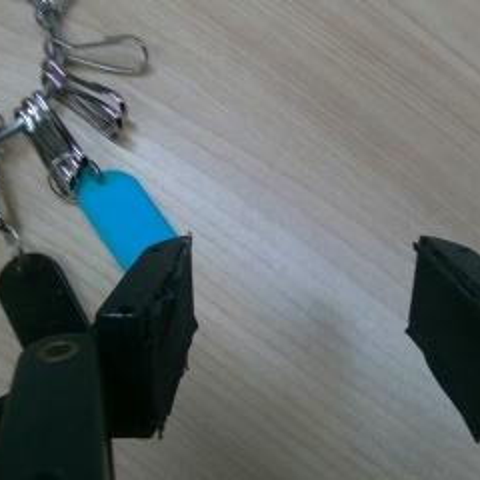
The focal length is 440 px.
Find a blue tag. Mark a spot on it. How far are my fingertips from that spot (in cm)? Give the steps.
Where the fingertips would meet: at (301, 265), depth ≈ 11.2 cm
Blue tag: at (125, 215), depth ≈ 15.3 cm
Ahead = object depth − fingertip depth = 15.3 − 11.2 = 4.1 cm
Right of the fingertips ≈ -5.9 cm
Down from the fingertips ≈ -1.5 cm
Total distance = √(ahead² + right² + down²) = √(4.1² + (-5.9)² + (-1.5)²) = 7.3 cm
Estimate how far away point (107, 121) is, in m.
0.161
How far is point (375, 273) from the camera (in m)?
0.158
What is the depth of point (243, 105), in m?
0.169
